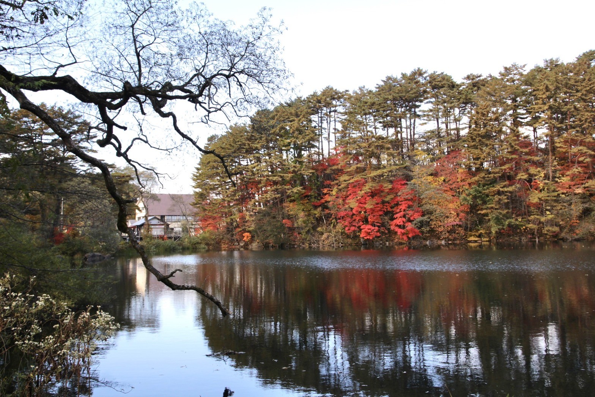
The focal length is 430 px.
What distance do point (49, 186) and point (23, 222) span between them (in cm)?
451

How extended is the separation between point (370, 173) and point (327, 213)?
5.93 meters

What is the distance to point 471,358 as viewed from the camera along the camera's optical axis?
6.88 m

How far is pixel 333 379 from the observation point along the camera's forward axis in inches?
248

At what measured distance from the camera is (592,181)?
26703 mm

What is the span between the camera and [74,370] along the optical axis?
5773mm

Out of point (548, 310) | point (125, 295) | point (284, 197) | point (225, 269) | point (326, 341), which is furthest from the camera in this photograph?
point (284, 197)

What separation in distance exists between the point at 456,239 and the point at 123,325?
1013 inches

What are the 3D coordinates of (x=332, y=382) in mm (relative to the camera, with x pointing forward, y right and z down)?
(6172, 499, 2641)

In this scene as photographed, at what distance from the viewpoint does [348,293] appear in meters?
13.1

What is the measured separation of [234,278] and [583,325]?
41.2 ft

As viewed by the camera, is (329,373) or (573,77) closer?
(329,373)

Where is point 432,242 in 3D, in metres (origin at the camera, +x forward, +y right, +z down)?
(30.34, 9.55, 3.12)

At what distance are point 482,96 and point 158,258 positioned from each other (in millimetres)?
25299

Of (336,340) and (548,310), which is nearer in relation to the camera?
(336,340)

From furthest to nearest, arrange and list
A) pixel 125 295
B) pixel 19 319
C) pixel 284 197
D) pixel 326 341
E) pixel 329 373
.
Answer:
1. pixel 284 197
2. pixel 125 295
3. pixel 326 341
4. pixel 329 373
5. pixel 19 319

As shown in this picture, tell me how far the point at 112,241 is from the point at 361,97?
2172cm

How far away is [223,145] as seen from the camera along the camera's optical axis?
1376 centimetres

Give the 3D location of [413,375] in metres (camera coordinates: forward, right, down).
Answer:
(6.26, 1.70, 2.58)

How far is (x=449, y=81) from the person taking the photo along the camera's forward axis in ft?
107

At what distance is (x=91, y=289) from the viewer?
11.1m

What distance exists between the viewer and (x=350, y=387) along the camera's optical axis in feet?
19.6

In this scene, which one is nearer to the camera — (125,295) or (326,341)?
(326,341)
